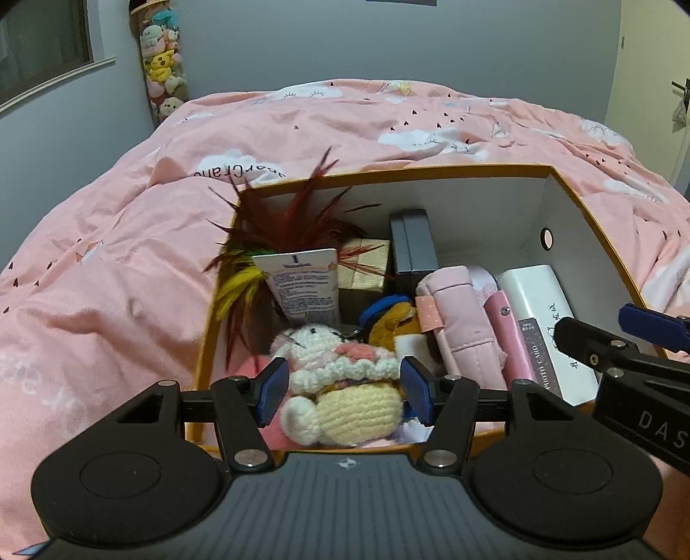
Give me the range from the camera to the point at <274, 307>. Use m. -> 0.257
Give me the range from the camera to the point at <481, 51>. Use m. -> 1.532
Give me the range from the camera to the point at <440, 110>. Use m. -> 0.689
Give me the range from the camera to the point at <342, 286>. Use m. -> 0.263
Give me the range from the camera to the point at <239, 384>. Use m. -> 0.097
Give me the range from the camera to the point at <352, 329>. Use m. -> 0.275
